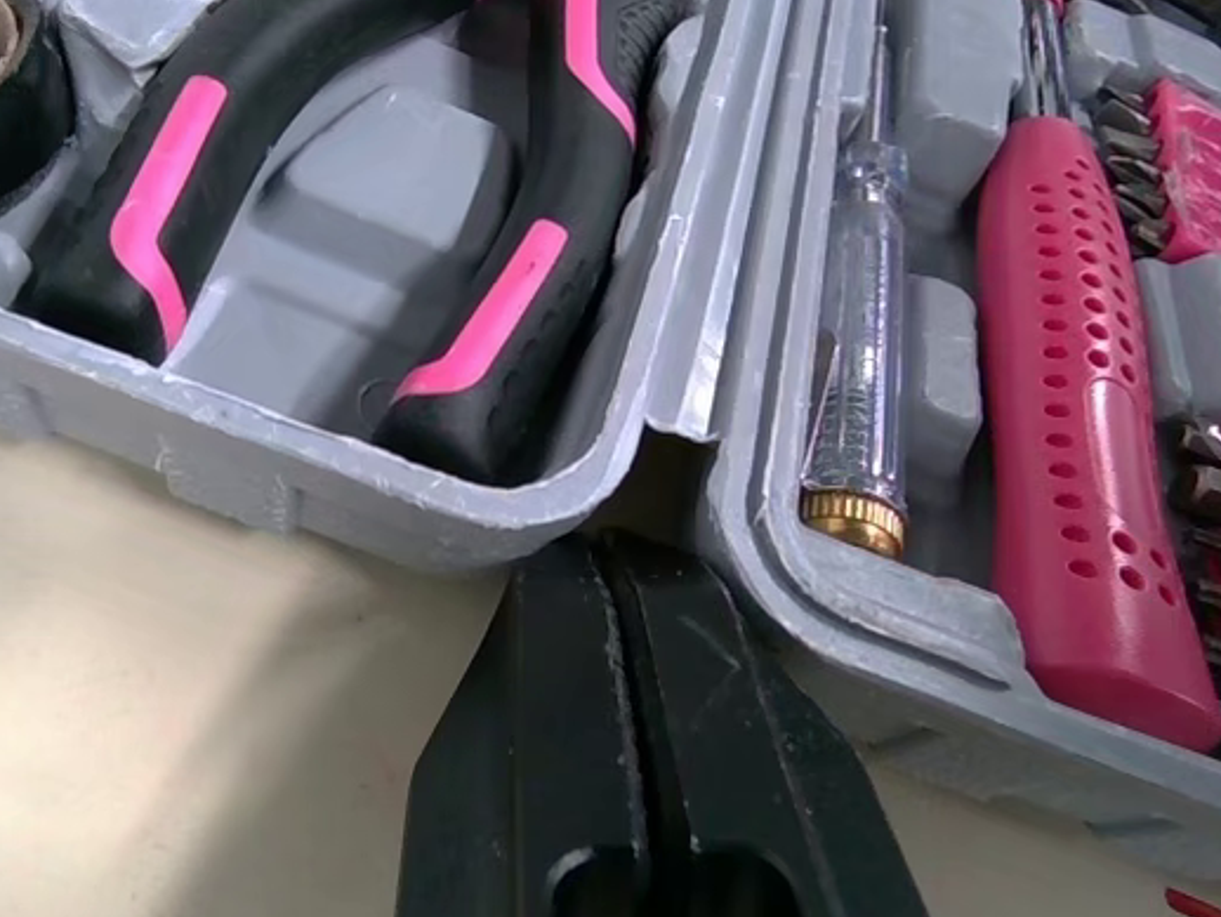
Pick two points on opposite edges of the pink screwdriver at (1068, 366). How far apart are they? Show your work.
True size ≈ 2.1 cm
Edge pixels: (989, 382), (1144, 352)
Size in the image = sqrt((1144 - 989)^2 + (382 - 352)^2) = 158 px
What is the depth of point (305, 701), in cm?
8.6
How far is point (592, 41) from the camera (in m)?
0.116
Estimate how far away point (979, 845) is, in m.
0.094
